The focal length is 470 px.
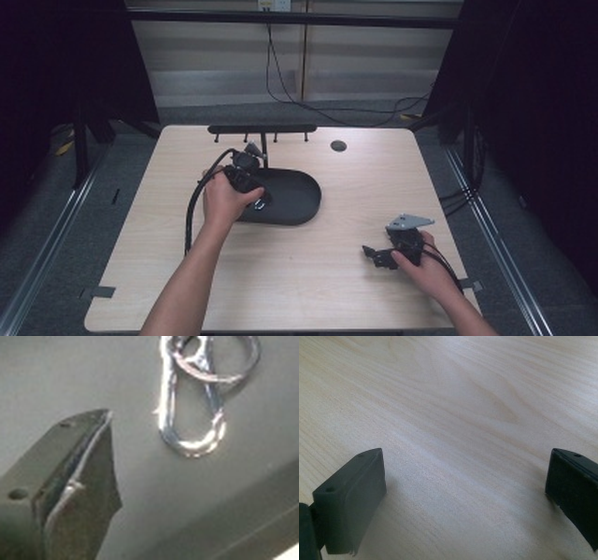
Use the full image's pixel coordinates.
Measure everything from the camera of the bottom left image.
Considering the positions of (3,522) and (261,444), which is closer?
(3,522)

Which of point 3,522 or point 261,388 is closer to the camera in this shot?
point 3,522

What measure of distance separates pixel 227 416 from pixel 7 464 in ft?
0.259

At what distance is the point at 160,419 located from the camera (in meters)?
0.171

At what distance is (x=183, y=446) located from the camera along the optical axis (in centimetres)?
17.0

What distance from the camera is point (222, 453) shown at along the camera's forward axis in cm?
17.0

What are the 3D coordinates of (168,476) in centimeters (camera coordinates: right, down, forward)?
(0.8, 1.0, 17.1)

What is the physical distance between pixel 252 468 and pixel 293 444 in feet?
0.059

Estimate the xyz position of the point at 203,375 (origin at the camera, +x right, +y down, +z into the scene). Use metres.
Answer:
(0.020, -0.027, 0.170)

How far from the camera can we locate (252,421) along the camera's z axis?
170 millimetres

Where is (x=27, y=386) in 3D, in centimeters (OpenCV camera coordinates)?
(-4.3, -2.2, 17.3)

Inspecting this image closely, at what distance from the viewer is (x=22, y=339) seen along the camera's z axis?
0.174 meters

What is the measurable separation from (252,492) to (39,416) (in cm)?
8.1

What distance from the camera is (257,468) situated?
0.170 metres

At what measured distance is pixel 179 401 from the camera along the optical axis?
0.171 metres

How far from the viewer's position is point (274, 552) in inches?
6.54

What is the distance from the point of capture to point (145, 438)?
17.1 cm

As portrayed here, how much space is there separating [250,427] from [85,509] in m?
0.094

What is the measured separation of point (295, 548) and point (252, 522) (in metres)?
0.019

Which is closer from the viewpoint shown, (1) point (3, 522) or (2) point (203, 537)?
(1) point (3, 522)
